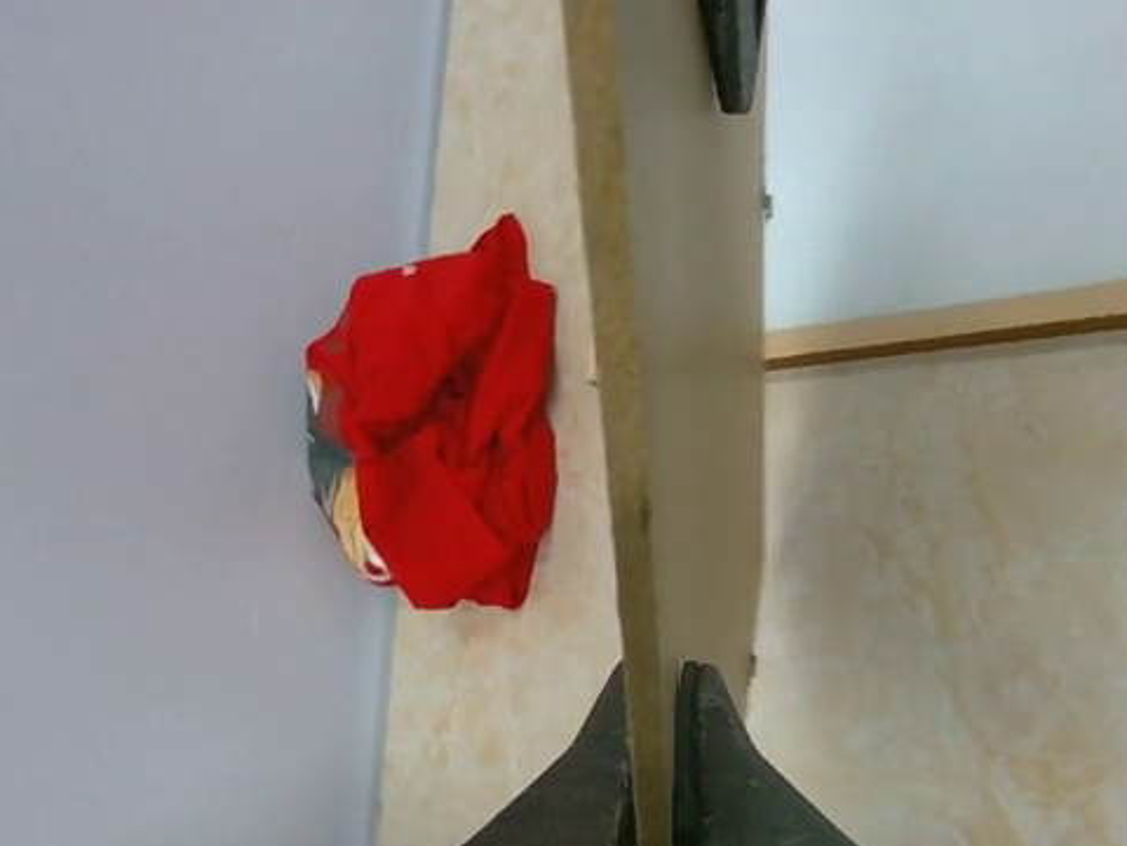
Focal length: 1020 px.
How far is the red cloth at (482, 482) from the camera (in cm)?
68.1
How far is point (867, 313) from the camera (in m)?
0.534
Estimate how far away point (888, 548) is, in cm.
51.2
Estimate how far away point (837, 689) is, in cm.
52.1
